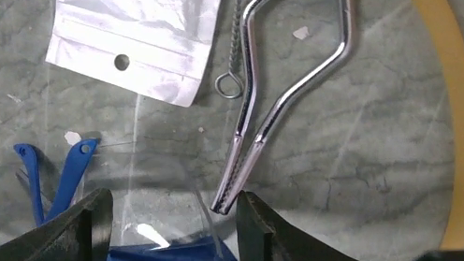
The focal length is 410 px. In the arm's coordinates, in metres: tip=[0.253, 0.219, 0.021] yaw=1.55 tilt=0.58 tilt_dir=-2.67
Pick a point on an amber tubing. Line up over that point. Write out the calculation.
Amber tubing: pixel (437, 7)
Where the gripper would land: (185, 186)
Gap right in the picture ≈ 0.077 m
Gap up in the picture ≈ 0.068 m
Picture right, in the arm's axes = (cos(yaw), sin(yaw)) = (cos(1.55), sin(1.55)) = (0.021, 1.000)
Picture up, in the arm's axes = (-sin(yaw), cos(yaw)) = (-1.000, 0.021)
Move = gap right * picture right + gap up * picture up = 0.077 * (0.021, 1.000) + 0.068 * (-1.000, 0.021) = (-0.066, 0.078) m
Goal = tip + move = (0.253, 0.219) + (-0.066, 0.078) = (0.187, 0.297) m
Length of the move = sqrt((-0.066)^2 + 0.078^2) = 0.102 m
Already lined up (within 0.02 m)? 0.102 >= 0.02, so no
